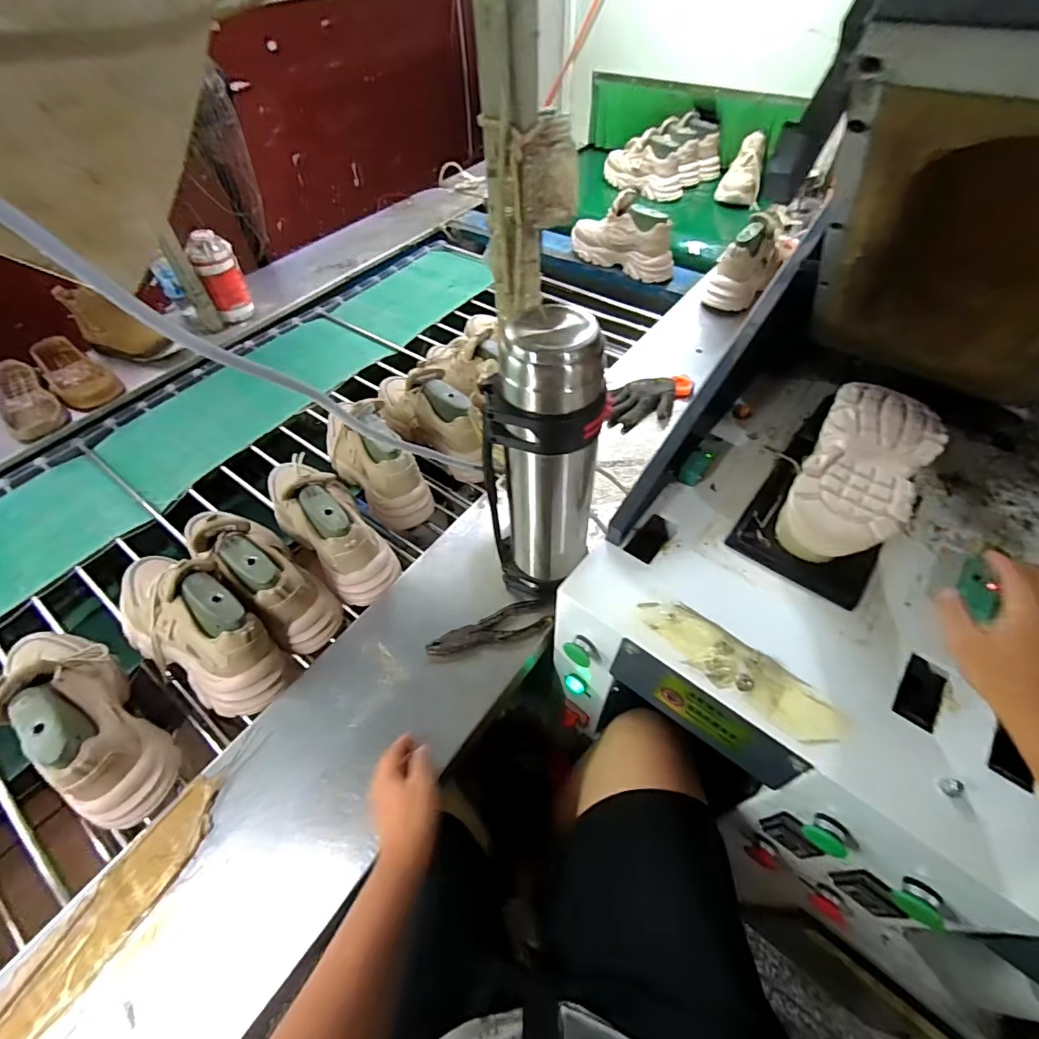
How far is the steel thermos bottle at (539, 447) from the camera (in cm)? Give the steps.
Edge pixels: (546, 302), (544, 593)
True size parallel to the image plane ≈ 34.6 cm
Size in the image = sqrt((546 - 544)^2 + (593 - 302)^2) = 291 px
Focal length ≈ 490 px
Distance = focal length * true size / size in the image = 490 * 34.6 / 291 = 58.3 cm
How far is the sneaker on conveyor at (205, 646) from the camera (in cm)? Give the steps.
Edge pixels: (135, 561), (264, 710)
True size parallel to the image plane ≈ 26.7 cm
Size in the image = sqrt((264 - 135)^2 + (710 - 561)^2) = 197 px
Distance = focal length * true size / size in the image = 490 * 26.7 / 197 = 66.4 cm
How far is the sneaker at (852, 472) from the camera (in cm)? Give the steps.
Edge pixels: (900, 392), (817, 563)
True size parallel to the image plane ≈ 22.4 cm
Size in the image = sqrt((900 - 817)^2 + (563 - 392)^2) = 190 px
Distance = focal length * true size / size in the image = 490 * 22.4 / 190 = 57.8 cm
